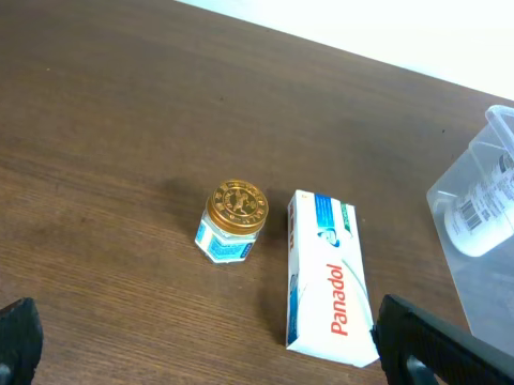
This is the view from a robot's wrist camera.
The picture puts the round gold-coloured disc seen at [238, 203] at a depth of 0.224 m.
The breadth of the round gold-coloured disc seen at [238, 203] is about 0.038 m.
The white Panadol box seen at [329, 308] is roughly 0.050 m across.
